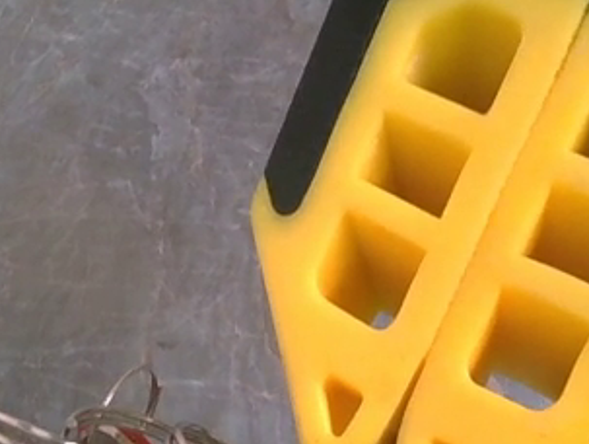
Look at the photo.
* **pixel (x=395, y=61) range from camera:** 3.3 in
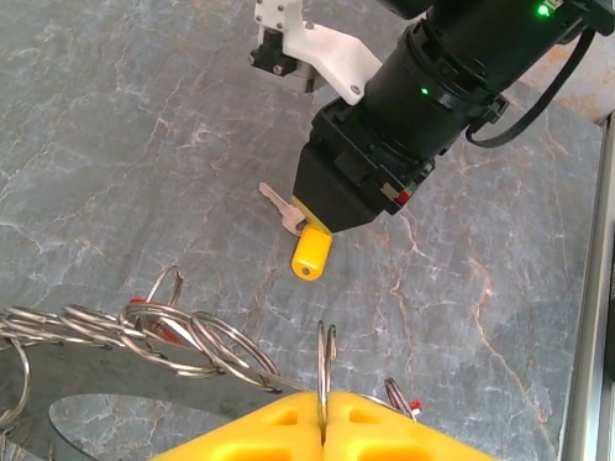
* **pixel (x=271, y=122) range from camera:** 16.3 in
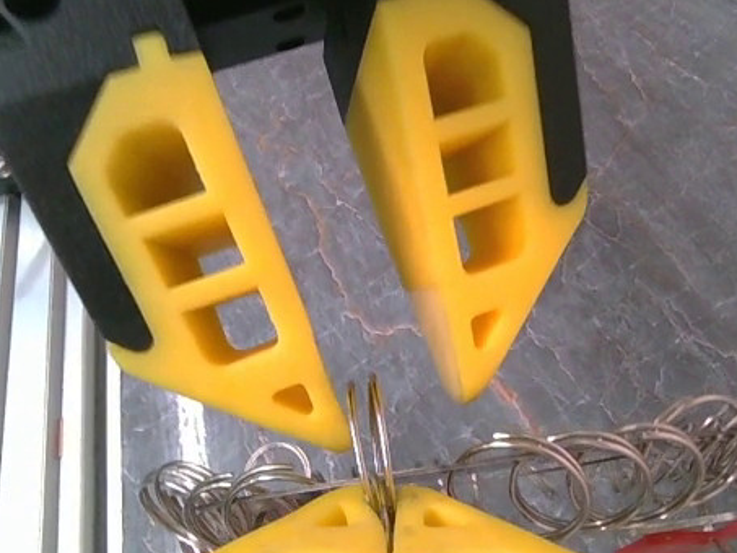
* **pixel (x=25, y=443) range from camera:** 12.1 in
